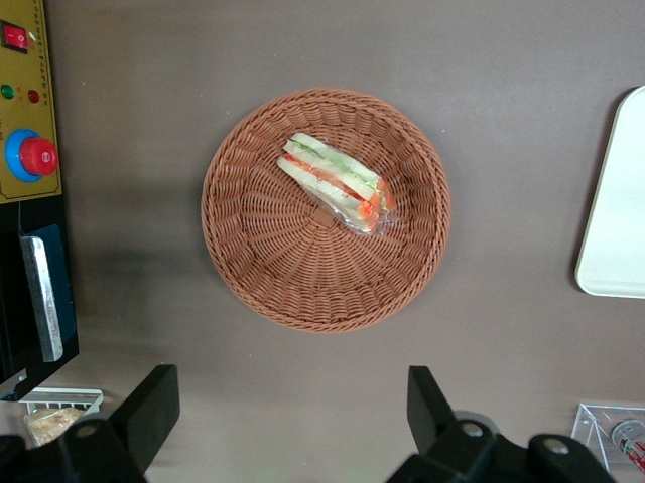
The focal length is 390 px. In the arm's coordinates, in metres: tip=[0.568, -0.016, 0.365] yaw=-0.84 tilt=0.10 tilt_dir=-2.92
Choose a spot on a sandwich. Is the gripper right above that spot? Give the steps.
Sandwich: at (339, 184)
Going straight down, the gripper lands at: (327, 219)
Error right in the picture ≈ 0.017 m
Error up in the picture ≈ 0.053 m
Picture right, in the arm's axes = (cos(yaw), sin(yaw)) = (cos(-0.84), sin(-0.84)) = (0.667, -0.745)
Picture up, in the arm's axes = (-sin(yaw), cos(yaw)) = (0.745, 0.667)
Move = error right × picture right + error up × picture up = 0.017 × (0.667, -0.745) + 0.053 × (0.745, 0.667) = (0.051, 0.023) m
New position = tip + move = (0.568, -0.016) + (0.051, 0.023) = (0.619, 0.007) m
Distance to move = √(0.051² + 0.023²) = 0.056 m
Lined up (within 0.02 m)? 0.056 ≥ 0.02, so no
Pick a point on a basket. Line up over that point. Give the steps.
Basket: at (262, 273)
Going straight down, the gripper lands at: (327, 219)
Error right in the picture ≈ -0.087 m
Error up in the picture ≈ -0.073 m
Picture right, in the arm's axes = (cos(yaw), sin(yaw)) = (cos(-0.84), sin(-0.84)) = (0.667, -0.745)
Picture up, in the arm's axes = (-sin(yaw), cos(yaw)) = (0.745, 0.667)
Move = error right × picture right + error up × picture up = -0.087 × (0.667, -0.745) + (-0.073) × (0.745, 0.667) = (-0.112, 0.016) m
New position = tip + move = (0.568, -0.016) + (-0.112, 0.016) = (0.456, 0.000) m
Distance to move = √((-0.112)² + 0.016²) = 0.113 m
Lined up already (within 0.02 m)? 0.113 ≥ 0.02, so no
